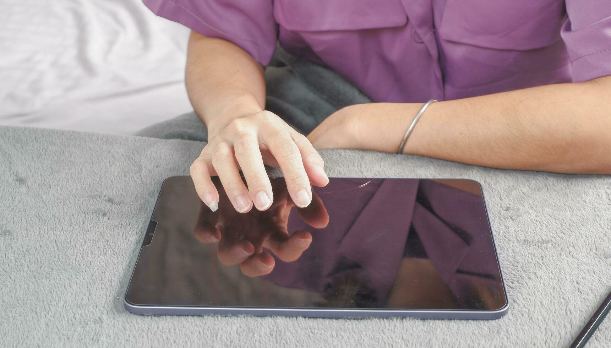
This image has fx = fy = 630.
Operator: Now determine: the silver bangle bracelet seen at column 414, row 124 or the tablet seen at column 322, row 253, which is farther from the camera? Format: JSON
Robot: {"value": "silver bangle bracelet"}
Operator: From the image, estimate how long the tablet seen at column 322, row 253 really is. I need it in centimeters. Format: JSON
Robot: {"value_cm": 23.1}
